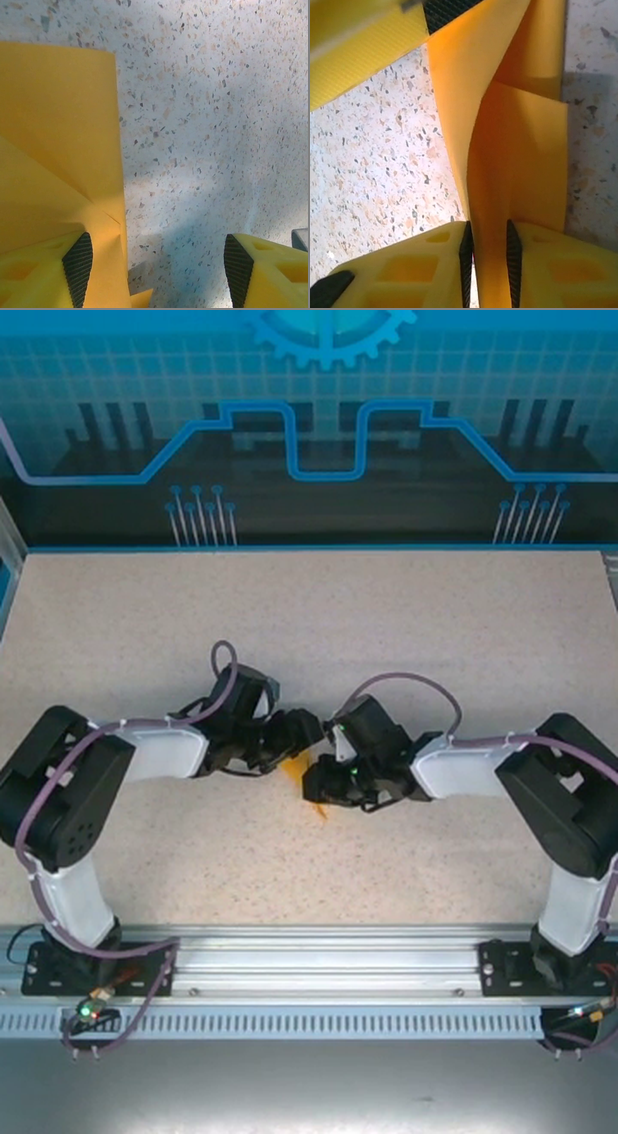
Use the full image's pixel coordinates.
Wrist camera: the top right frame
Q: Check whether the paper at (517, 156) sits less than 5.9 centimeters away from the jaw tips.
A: Yes
